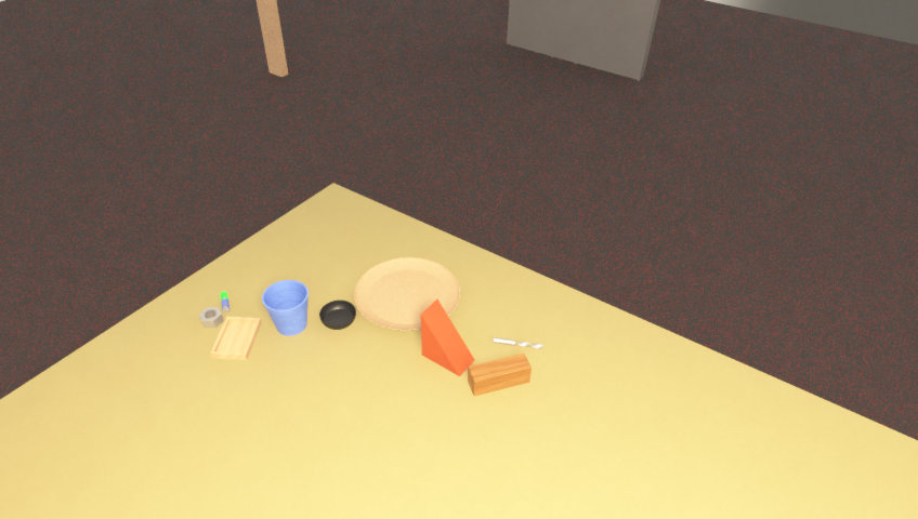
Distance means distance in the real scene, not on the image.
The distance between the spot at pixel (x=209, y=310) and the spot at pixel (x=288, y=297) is 0.160 metres.
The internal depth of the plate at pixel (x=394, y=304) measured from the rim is 0.012 metres.
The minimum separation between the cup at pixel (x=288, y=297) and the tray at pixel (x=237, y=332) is 0.028 metres.
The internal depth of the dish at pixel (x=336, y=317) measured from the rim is 0.018 metres.
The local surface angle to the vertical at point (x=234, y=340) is 90 degrees.
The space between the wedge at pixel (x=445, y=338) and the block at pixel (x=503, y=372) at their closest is 0.017 metres.
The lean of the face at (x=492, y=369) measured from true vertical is 90 degrees.
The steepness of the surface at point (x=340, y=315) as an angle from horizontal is 1 degree.
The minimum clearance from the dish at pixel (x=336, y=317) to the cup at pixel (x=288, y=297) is 0.023 metres.
